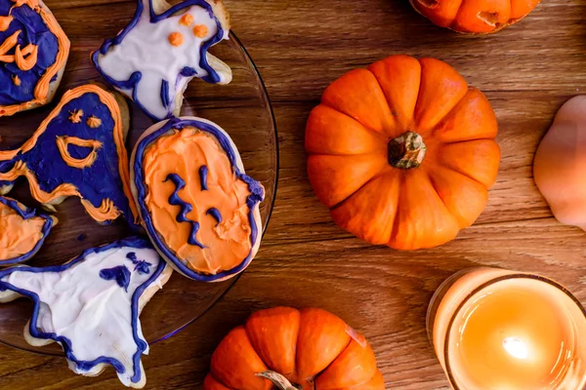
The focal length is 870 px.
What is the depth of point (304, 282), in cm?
42.5
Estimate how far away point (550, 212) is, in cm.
43.5
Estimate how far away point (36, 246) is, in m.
0.385
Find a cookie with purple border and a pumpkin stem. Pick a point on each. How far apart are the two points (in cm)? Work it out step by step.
Cookie with purple border: pixel (197, 199), depth: about 37.8 cm
Pumpkin stem: pixel (406, 151), depth: about 38.0 cm
Offset in the image plane: about 9.3 cm
Depth offset = 38.0 - 37.8 = 0.2 cm
Distance = sqrt(offset in the image plane^2 + depth offset^2) = sqrt(9.3^2 + 0.2^2) = 9.3 cm
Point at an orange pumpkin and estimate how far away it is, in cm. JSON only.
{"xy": [402, 151], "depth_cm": 38.2}
